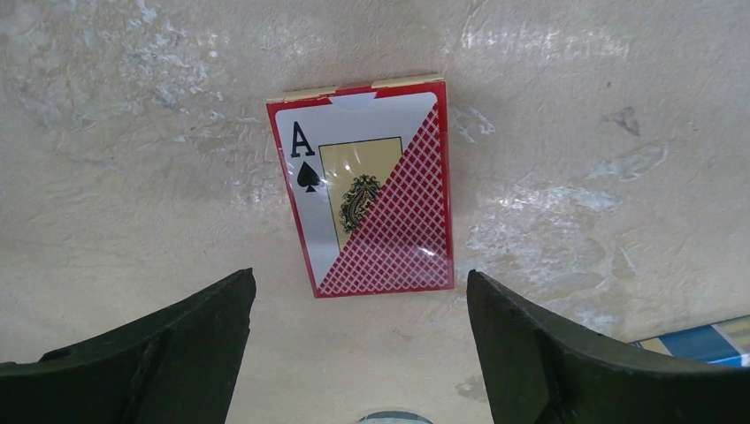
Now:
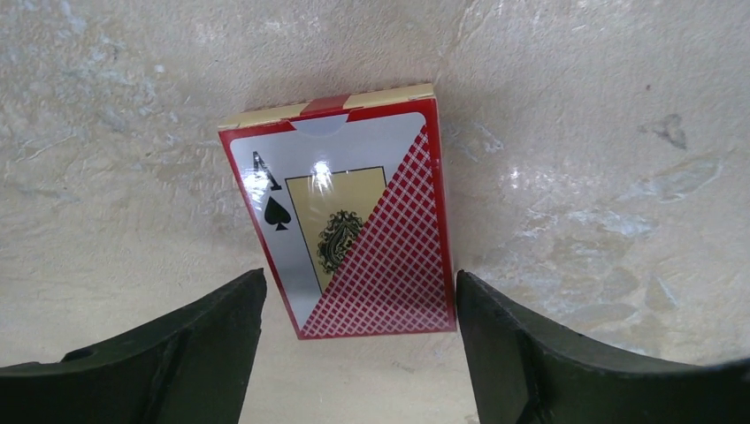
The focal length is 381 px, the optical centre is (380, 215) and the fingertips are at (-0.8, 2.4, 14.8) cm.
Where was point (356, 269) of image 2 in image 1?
[372, 229]
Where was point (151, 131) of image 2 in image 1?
[198, 107]
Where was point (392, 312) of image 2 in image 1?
[399, 270]
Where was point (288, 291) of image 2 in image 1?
[310, 249]
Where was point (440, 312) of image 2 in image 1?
[441, 270]
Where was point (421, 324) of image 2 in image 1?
[424, 282]
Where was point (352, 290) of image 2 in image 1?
[366, 248]
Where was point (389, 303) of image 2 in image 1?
[398, 261]
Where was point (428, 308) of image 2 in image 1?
[431, 266]
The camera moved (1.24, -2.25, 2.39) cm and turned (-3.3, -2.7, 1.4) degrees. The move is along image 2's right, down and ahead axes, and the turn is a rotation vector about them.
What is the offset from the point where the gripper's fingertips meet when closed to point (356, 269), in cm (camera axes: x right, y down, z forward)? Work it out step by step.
Match in image 1: (372, 229)
Lens distortion: small
Corrected for the turn = (372, 229) rotated by (3.3, 2.7, -1.4) degrees = (390, 207)
Shift in y = 207 - 269 = -62 px
Pixels from centre = 207 - 215 = -8 px
Depth = (focal length * move down - pixels from centre * move ahead) / shift = (381 * (-2.25) - (-8) * 2.39) / (-62) = (-857.25 - (-19.12)) / (-62) = -838.13 / (-62) = 13.5 cm
Right of the camera = (x - centre x) * depth / focal length = (356 - 380) * 13.5 / 381 = -0.9 cm
Down from the camera = (y - centre y) * depth / focal length = (269 - 215) * 13.5 / 381 = 1.9 cm
Offset = (right, down, depth) - fingertips = (-0.9, 1.9, 13.5) - (-0.8, 2.4, 14.8) = (-0.1, -0.5, -1.3) cm
Between the fingers? maybe
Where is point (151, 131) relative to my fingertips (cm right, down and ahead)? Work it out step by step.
Match in image 1: (198, 107)
Lens distortion: small
Corrected for the turn = (198, 107) rotated by (3.3, 2.7, -1.4) degrees = (214, 90)
Shift in x = 214 - 151 = 63 px
Pixels from centre = 214 - 380 = -166 px
Depth = (focal length * move right - pixels from centre * move ahead) / shift = (381 * 1.24 - (-166) * 2.39) / 63 = (472.44 - (-396.74)) / 63 = 869.18 / 63 = 13.8 cm
Right of the camera = (x - centre x) * depth / focal length = (151 - 380) * 13.8 / 381 = -8.3 cm
Down from the camera = (y - centre y) * depth / focal length = (131 - 215) * 13.8 / 381 = -3.0 cm
Offset = (right, down, depth) - fingertips = (-8.3, -3.0, 13.8) - (-0.8, 2.4, 14.8) = (-7.5, -5.4, -1.0) cm
Between the fingers? no
